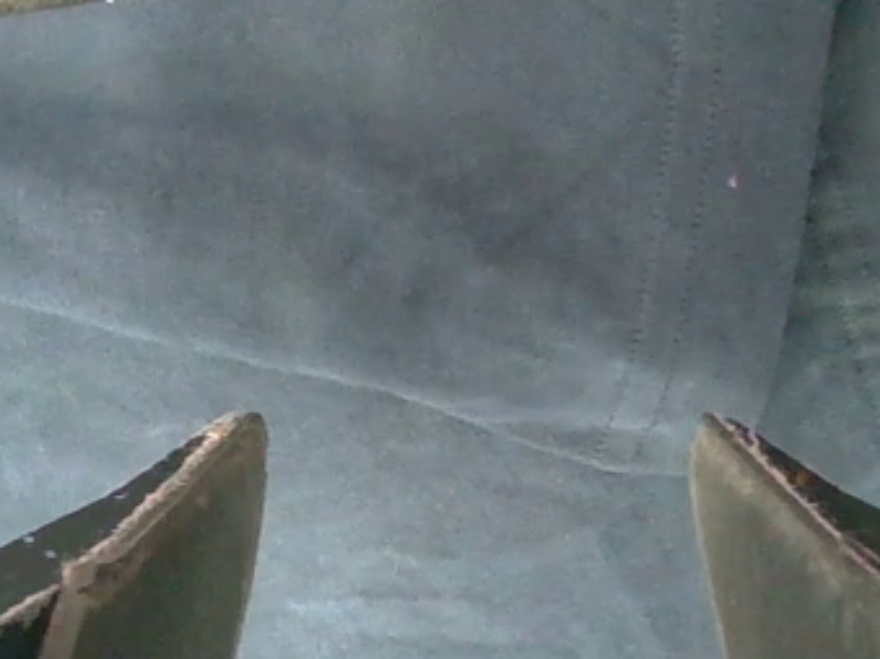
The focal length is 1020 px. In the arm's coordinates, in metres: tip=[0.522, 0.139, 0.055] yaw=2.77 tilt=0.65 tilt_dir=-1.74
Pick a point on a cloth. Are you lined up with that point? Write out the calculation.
Cloth: at (494, 206)
Where the gripper would land if it went straight down: (510, 358)
Offset right in the image ≈ -0.002 m
Offset up in the image ≈ 0.028 m
Image right, in the arm's axes = (cos(yaw), sin(yaw)) = (cos(2.77), sin(2.77)) = (-0.932, 0.363)
Image up, in the arm's axes = (-sin(yaw), cos(yaw)) = (-0.363, -0.932)
Move = offset right · image right + offset up · image up = -0.002 · (-0.932, 0.363) + 0.028 · (-0.363, -0.932) = (-0.008, -0.027) m
New position = tip + move = (0.522, 0.139) + (-0.008, -0.027) = (0.514, 0.112) m
Length of the move = √((-0.008)² + (-0.027)²) = 0.028 m
Lined up (within 0.02 m)? 0.028 ≥ 0.02, so no
